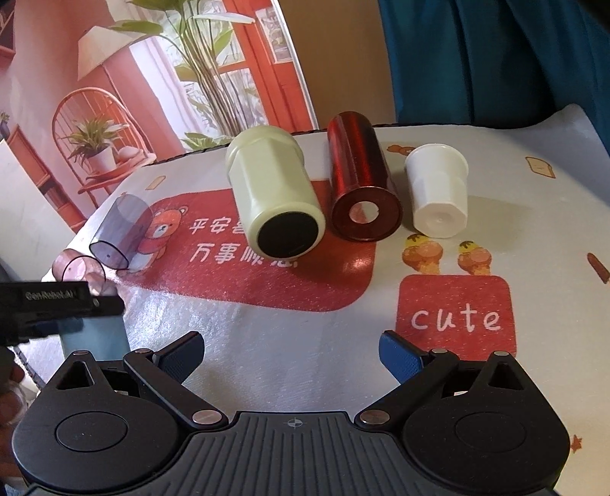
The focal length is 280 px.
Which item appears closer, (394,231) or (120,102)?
(394,231)

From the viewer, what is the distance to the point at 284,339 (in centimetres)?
22.1

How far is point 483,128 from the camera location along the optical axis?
12.93 inches

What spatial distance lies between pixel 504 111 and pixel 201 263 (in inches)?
18.88

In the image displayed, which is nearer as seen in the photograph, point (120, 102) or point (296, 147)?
point (296, 147)

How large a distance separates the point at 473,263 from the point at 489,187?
0.118 metres

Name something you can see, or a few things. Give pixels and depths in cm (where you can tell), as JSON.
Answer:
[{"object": "printed backdrop", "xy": [153, 76], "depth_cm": 56.9}, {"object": "white cloth", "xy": [305, 363], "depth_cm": 20.3}, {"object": "teal curtain", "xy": [496, 57]}]

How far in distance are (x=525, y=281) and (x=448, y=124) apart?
31.4 cm

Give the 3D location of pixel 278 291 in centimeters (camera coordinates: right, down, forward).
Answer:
(-1.1, 2.1, 25.4)

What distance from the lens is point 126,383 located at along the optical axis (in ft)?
0.262

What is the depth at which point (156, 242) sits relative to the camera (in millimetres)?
368

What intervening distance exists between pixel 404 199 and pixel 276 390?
221 mm

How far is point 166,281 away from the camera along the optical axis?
30.9cm

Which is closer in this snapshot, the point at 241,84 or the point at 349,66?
the point at 349,66

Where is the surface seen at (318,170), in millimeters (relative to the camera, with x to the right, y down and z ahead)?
(35, -126, 361)

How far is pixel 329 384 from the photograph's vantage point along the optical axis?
0.187m

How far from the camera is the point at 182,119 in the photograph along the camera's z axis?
26.77 inches

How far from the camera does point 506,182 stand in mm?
249
